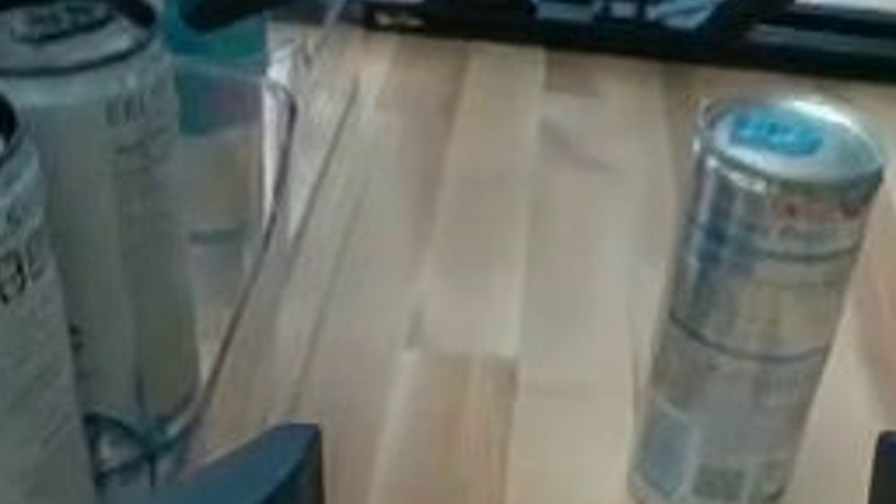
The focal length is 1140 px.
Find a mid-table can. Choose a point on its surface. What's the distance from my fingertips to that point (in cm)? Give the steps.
Where the fingertips would meet: pixel (602, 486), depth ~ 11.0 cm
Mid-table can: pixel (747, 313), depth ~ 32.1 cm
Forward = object depth - fingertip depth = 32.1 - 11.0 = 21.1 cm
Right of the fingertips ~ 6.0 cm
Down from the fingertips ~ -1.2 cm
Distance = sqrt(forward**2 + right**2 + down**2) = sqrt(21.1**2 + 6.0**2 + (-1.2)**2) = 22.0 cm
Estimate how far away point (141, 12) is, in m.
0.278
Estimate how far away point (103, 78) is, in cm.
25.5
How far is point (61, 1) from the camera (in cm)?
28.1
